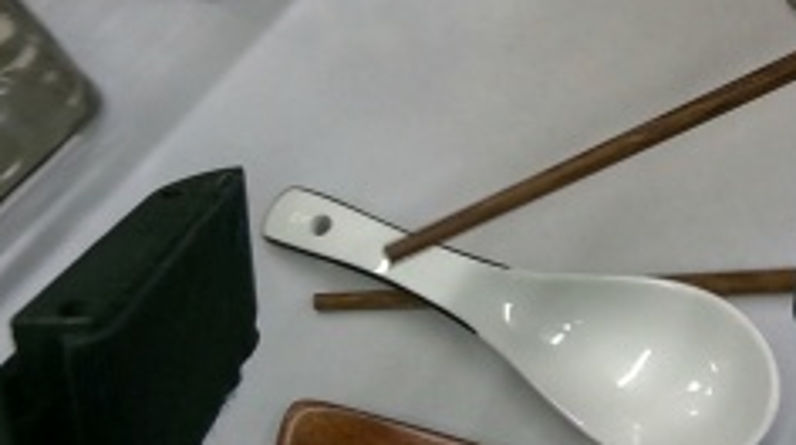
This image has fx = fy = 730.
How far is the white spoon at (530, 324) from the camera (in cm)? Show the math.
True size ≈ 13.5 cm
Opposite edges: (263, 225), (775, 416)
Size in pixels = √((775 - 263)² + (416 - 225)²) = 546 px
Distance = focal length × true size / size in pixels = 730 × 13.5 / 546 = 18.0 cm
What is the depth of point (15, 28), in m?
0.18
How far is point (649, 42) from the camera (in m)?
0.23
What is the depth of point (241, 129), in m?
0.22
